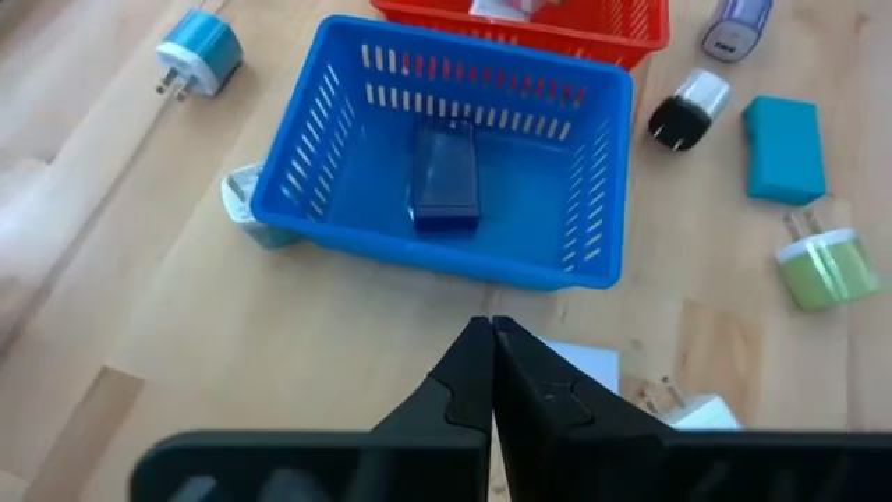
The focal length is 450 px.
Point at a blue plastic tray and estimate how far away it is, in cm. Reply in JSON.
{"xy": [388, 71], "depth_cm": 23.9}
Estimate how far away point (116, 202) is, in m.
0.24
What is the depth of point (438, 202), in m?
0.23
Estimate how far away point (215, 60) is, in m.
0.25
